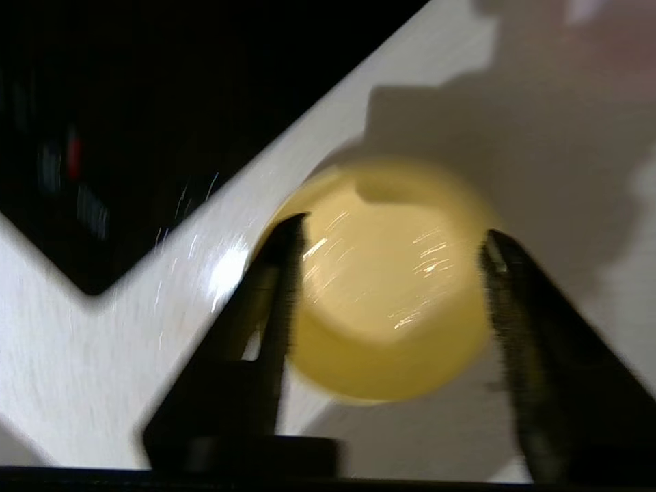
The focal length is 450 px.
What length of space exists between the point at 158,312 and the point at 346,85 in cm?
17.4

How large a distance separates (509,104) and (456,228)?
0.245 ft

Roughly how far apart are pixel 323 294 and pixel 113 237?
126mm

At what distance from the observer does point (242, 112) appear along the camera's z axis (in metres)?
0.248

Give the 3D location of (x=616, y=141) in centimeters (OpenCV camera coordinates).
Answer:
(16.4, -5.9, 24.5)

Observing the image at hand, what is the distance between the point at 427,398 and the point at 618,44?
0.766ft

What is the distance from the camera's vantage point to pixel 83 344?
0.283 metres

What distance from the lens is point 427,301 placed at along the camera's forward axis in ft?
0.838

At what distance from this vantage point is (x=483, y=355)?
0.276 m

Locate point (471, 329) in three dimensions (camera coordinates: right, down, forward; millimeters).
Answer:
(78, 46, 238)

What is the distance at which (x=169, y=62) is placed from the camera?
0.804 feet

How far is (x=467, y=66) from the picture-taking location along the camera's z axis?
0.240 metres

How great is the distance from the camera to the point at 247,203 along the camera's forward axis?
262mm

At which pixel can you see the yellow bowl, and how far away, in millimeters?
(384,307), 260 millimeters

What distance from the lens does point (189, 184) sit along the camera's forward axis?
0.258 m
